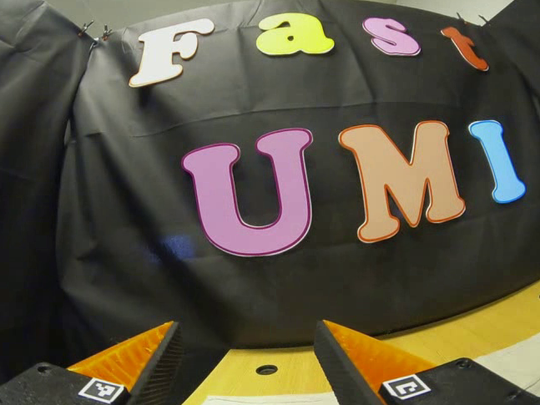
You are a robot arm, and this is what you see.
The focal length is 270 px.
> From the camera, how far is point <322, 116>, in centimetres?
About 63.9 cm
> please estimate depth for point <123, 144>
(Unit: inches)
About 24.8 in
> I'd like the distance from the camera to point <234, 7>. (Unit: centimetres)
About 67.2 cm
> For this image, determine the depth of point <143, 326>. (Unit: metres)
About 0.602 m
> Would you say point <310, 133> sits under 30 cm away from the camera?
No
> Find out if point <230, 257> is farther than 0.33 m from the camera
Yes
